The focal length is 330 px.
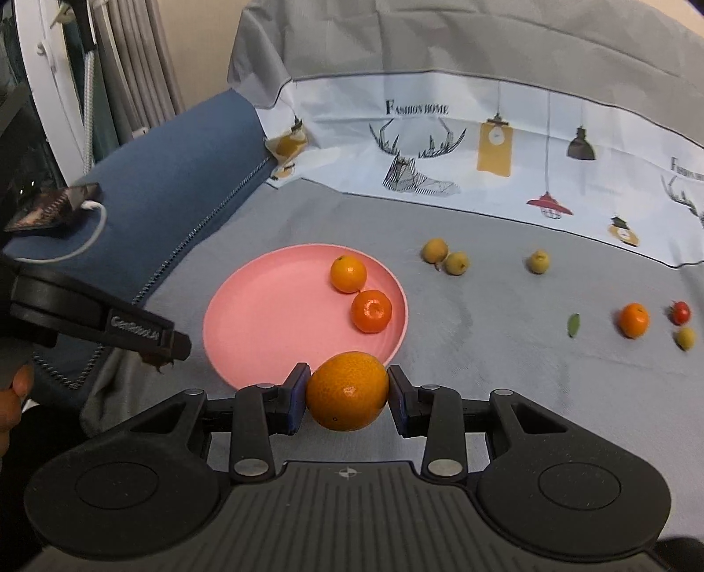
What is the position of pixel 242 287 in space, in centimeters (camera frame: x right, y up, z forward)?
(-11.9, 0.7, 35.2)

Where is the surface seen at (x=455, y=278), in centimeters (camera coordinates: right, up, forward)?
(12.1, 1.8, 36.2)

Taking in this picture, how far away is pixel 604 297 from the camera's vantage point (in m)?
0.314

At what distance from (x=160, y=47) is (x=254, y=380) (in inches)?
40.86

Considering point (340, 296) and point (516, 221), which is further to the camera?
point (516, 221)

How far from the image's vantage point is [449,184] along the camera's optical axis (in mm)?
498

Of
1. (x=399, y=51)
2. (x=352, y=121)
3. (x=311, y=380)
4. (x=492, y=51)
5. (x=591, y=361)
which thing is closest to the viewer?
(x=311, y=380)

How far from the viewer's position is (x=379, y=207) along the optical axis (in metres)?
0.472

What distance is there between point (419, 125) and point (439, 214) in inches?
8.16

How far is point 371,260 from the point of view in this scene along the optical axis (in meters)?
0.354

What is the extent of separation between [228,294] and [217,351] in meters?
0.072

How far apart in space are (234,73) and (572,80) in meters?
0.678

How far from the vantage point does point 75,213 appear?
23.9 cm

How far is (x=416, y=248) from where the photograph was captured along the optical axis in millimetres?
406

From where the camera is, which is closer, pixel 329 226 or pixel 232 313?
pixel 232 313

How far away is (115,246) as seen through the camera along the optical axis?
0.287 metres

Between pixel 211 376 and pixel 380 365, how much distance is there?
0.729 feet

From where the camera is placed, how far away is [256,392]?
92 millimetres

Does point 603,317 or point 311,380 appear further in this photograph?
point 603,317

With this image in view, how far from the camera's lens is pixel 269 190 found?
0.524 meters

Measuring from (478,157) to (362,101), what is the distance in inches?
9.46

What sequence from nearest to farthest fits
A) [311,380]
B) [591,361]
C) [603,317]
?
[311,380], [591,361], [603,317]

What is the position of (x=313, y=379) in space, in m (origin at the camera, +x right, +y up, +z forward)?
(-0.014, -0.032, 0.123)
